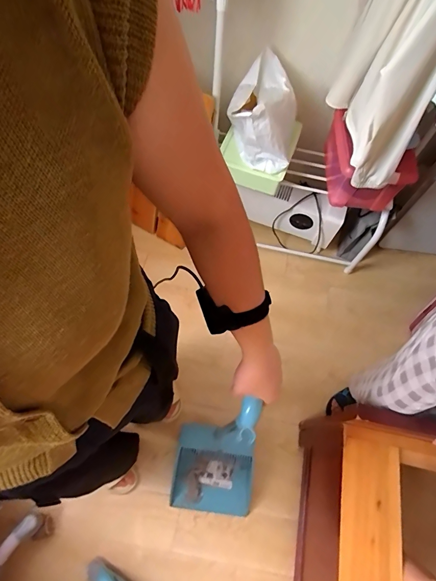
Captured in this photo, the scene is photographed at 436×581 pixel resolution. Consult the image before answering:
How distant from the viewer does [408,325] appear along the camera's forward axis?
1.36 metres

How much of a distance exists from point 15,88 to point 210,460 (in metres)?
1.20

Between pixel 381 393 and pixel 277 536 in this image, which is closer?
pixel 381 393

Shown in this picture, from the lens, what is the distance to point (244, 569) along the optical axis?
1.05m

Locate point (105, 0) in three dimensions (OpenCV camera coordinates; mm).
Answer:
(-54, -139, 164)

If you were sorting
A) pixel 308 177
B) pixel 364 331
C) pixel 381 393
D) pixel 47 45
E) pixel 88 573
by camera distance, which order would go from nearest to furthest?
pixel 47 45
pixel 381 393
pixel 88 573
pixel 308 177
pixel 364 331

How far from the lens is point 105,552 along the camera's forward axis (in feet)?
3.46

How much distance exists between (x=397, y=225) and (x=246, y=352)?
1274 millimetres

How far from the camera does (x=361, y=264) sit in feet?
4.92

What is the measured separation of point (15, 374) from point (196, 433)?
3.253 feet

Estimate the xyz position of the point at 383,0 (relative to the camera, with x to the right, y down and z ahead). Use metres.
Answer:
(0.416, -0.730, 0.862)

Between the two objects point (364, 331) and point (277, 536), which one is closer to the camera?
point (277, 536)

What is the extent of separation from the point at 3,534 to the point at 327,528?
99.0cm

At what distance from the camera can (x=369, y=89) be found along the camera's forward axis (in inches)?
35.84

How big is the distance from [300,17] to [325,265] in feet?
2.87

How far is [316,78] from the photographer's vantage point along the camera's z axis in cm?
106.1

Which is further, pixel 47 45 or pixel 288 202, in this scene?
pixel 288 202

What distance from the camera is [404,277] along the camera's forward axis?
146.8 cm

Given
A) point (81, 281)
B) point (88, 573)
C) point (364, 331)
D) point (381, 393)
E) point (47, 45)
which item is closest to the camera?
point (47, 45)

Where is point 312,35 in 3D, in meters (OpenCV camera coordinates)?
(0.285, -0.771, 1.035)

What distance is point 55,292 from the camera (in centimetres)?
19.4

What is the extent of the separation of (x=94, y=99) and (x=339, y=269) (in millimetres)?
1447

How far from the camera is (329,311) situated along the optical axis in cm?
144.3
